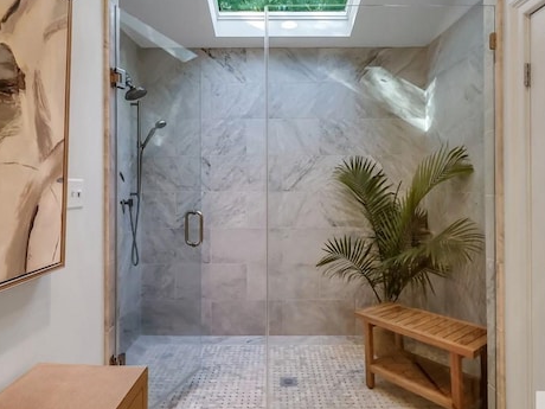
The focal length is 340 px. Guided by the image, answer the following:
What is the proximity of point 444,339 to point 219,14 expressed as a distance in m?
2.68

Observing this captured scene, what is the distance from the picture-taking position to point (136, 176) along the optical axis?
220 centimetres

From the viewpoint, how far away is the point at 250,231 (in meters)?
2.98

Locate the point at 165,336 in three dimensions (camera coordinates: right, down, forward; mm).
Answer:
(-740, 904, 2433)

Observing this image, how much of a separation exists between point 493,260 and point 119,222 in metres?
2.00

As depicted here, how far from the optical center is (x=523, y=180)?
60.0 inches

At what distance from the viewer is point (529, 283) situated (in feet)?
5.05

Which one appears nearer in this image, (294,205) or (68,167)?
(68,167)

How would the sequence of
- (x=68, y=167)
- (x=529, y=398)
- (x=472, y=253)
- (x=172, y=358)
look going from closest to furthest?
1. (x=68, y=167)
2. (x=529, y=398)
3. (x=472, y=253)
4. (x=172, y=358)

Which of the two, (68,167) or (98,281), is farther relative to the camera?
(98,281)

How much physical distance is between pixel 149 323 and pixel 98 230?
3.02 ft

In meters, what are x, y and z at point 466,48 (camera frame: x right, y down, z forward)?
(1.08, -0.87, 1.86)

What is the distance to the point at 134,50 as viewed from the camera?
6.73 feet

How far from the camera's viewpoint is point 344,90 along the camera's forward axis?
2098mm

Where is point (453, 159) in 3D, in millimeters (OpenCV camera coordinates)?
(1019, -256, 1909)

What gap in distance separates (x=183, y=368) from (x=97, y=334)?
828mm

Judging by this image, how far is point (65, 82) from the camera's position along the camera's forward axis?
122 cm

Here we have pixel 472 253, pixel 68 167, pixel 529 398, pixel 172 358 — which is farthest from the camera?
pixel 172 358

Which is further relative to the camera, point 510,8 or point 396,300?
point 396,300

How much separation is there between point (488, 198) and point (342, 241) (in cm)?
81

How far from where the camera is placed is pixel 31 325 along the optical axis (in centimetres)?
124

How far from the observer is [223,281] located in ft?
9.66

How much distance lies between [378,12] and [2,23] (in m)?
1.79
